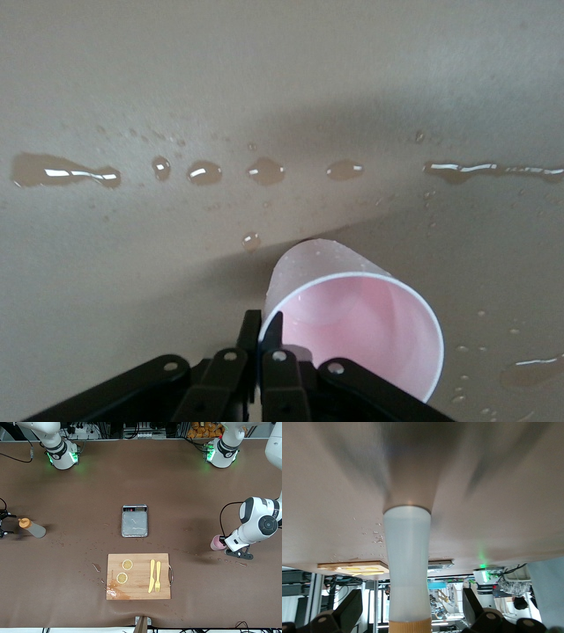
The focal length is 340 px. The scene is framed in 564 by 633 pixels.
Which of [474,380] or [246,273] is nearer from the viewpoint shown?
[246,273]

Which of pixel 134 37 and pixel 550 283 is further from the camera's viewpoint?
pixel 550 283

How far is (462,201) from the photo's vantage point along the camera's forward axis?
0.21m

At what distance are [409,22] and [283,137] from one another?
0.09 meters

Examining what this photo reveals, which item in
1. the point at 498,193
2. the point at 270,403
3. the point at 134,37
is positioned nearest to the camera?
the point at 270,403

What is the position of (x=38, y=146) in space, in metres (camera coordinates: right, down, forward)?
(-0.144, -0.040, 0.197)

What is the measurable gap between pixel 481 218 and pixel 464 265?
0.03m

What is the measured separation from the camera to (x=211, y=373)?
108 mm

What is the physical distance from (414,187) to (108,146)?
184 millimetres

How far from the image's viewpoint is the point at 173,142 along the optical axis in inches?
7.83

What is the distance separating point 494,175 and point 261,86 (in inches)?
5.96

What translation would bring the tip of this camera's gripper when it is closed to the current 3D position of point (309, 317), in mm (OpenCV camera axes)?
(27, 5, 60)

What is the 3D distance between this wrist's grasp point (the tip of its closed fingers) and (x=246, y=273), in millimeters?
60

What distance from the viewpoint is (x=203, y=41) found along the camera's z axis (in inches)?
7.41

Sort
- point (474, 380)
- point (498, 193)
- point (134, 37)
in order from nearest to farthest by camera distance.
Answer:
point (134, 37), point (498, 193), point (474, 380)

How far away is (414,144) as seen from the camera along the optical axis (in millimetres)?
204

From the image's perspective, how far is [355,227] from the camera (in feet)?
0.70

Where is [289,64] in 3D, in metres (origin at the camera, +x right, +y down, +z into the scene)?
(0.003, -0.085, 0.192)

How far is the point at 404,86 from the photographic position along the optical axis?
196 mm

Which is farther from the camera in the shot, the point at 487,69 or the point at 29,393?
the point at 29,393

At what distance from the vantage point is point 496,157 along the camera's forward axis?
20.7 cm

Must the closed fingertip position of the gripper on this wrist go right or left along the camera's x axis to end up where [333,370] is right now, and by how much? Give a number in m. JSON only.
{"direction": "right", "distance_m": 0.026}

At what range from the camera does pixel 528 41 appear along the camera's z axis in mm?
193

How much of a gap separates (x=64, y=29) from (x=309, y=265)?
0.603 feet

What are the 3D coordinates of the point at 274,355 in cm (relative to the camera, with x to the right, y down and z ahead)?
(-0.4, 4.9, 11.9)

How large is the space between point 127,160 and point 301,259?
0.12 metres

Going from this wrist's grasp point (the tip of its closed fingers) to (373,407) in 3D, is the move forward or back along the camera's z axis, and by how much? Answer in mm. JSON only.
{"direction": "back", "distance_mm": 71}
